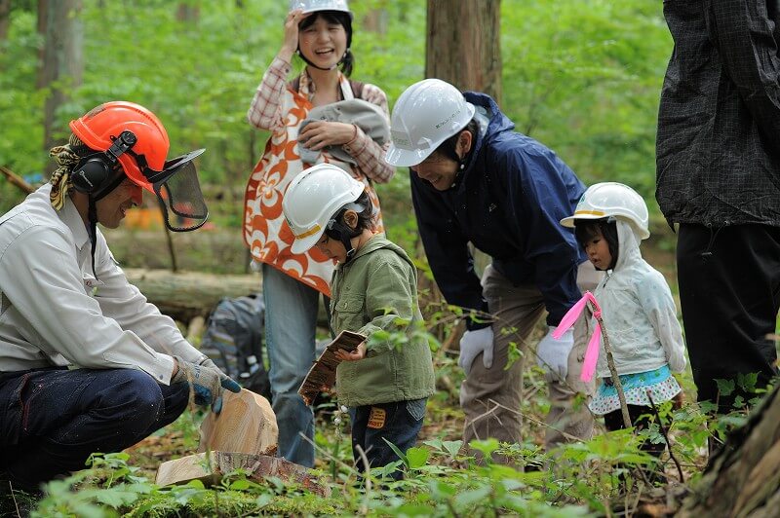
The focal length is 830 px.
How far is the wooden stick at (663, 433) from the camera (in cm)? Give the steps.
Opposite edges: (650, 392), (653, 482)
Real size ≈ 26.8 cm
Size in the image = √((653 − 650)² + (482 − 392)²) = 90 px
Depth = focal length × real size ÷ size in the image = 830 × 26.8 ÷ 90 = 247.2 cm
